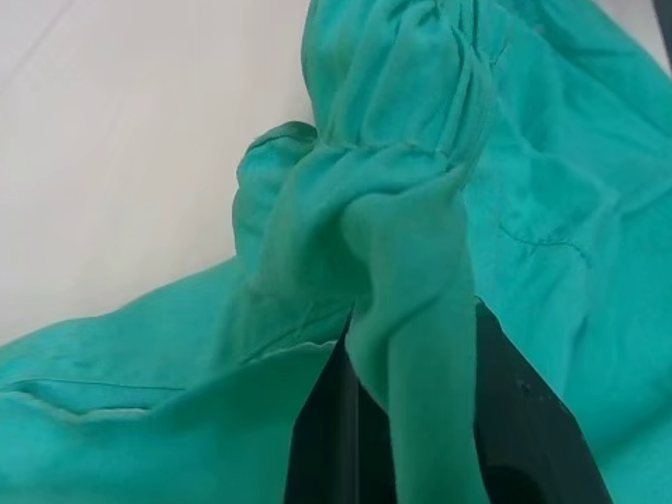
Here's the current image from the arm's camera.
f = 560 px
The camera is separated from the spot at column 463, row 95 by 3.1 in.
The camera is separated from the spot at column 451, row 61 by 3.2 in.
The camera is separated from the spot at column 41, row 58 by 12.5 in.
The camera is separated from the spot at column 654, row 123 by 7.5 in.
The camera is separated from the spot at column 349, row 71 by 3.3 in.
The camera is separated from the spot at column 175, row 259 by 9.3 in.
